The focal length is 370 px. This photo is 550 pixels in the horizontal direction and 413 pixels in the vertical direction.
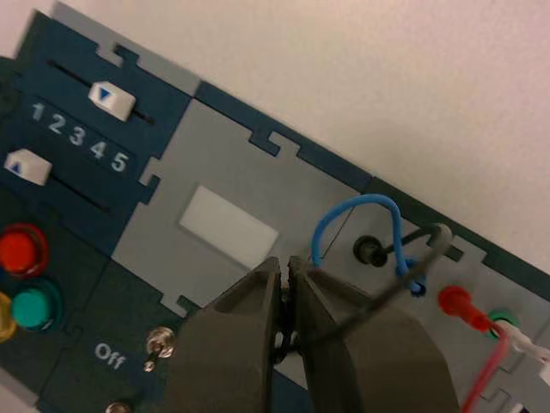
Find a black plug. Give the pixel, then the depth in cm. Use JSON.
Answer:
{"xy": [369, 249], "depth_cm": 17.2}

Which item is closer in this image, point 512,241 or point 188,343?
point 188,343

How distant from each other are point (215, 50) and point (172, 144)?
121mm

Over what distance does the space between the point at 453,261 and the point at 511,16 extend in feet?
0.600

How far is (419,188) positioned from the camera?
257mm

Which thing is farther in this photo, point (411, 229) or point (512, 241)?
point (512, 241)

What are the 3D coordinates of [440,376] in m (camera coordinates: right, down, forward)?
(0.032, 0.033, 0.071)

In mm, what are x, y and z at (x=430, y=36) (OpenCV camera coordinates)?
(106, -117, 251)

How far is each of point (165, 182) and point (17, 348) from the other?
5.54 inches

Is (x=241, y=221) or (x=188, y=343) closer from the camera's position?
(x=188, y=343)

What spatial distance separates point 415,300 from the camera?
0.175 m

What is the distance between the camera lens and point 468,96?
0.249 metres

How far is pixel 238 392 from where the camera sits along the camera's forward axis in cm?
6.9

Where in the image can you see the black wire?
(436, 246)

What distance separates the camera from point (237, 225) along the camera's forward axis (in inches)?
7.43

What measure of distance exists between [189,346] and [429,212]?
13.6 cm

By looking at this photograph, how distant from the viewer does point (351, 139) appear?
0.863 ft

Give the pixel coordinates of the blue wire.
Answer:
[357, 199]

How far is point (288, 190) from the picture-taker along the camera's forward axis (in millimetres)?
183

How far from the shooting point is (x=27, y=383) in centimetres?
21.6
